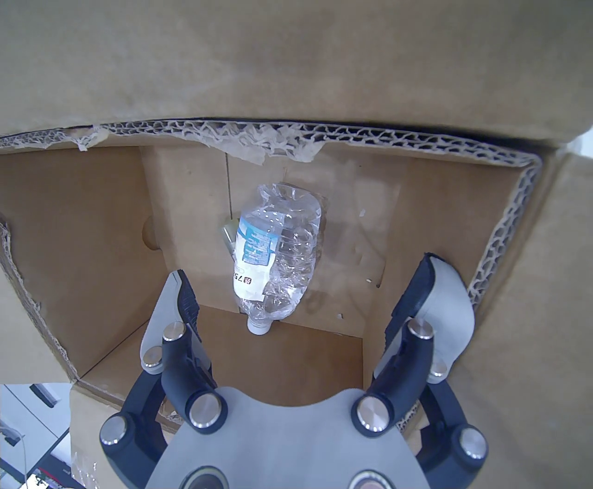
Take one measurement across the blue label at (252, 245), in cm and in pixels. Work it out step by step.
Actual size ≈ 3.6 cm
Opposite edges: (244, 262), (260, 229)
Apparent size = √((260 − 244)² + (262 − 229)²) = 37 px
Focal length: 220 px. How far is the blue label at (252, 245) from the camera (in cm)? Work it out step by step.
Depth = focal length × actual size ÷ apparent size = 220 × 3.6 ÷ 37 = 21.4 cm
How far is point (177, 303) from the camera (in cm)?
9.4
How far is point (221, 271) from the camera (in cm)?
29.1
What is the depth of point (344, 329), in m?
0.29
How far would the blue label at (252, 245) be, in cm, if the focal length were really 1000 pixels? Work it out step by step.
Depth = focal length × actual size ÷ apparent size = 1000 × 3.6 ÷ 37 = 97.3 cm
